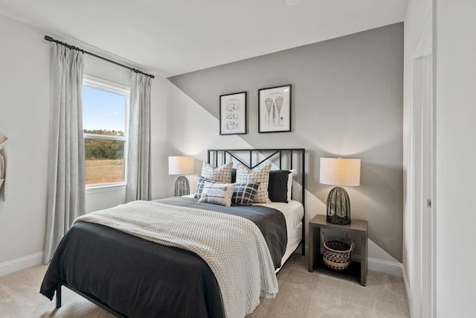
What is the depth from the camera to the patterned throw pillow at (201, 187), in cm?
304.7
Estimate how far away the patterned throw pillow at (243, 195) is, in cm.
273.8
